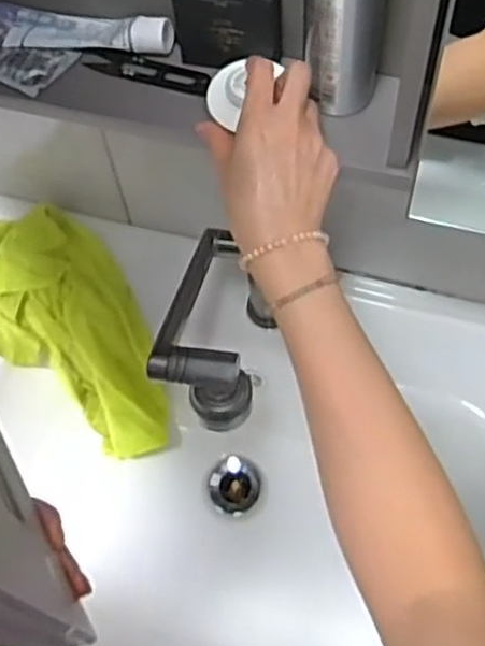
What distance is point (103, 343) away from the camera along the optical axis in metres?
0.857

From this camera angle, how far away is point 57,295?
0.849 metres

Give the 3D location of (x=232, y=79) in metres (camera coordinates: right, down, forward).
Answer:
(-0.008, -0.178, 0.517)

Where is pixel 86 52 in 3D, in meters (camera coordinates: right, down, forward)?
(-0.123, -0.213, 0.562)

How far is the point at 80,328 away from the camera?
854 mm

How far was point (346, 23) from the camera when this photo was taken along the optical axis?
0.457 m

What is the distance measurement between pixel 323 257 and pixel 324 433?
10.4 cm

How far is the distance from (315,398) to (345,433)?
27mm

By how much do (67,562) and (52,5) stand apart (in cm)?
43.5

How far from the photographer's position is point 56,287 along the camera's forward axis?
850 mm

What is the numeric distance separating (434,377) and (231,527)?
0.296 m

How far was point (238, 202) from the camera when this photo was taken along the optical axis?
0.473m

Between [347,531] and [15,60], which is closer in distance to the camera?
[347,531]

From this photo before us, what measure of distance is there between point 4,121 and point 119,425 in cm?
41.9

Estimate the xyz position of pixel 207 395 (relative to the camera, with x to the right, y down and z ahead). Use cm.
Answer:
(-2.6, 5.0, 59.9)

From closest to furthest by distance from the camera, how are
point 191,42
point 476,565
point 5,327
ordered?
point 476,565 → point 191,42 → point 5,327

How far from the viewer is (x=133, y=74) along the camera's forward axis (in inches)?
21.86

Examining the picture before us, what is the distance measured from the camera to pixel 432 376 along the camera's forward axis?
36.86 inches

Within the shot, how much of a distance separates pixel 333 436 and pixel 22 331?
0.496m

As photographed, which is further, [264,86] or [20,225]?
[20,225]

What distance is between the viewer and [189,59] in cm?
54.8

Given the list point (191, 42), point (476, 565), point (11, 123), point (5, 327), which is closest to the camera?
point (476, 565)
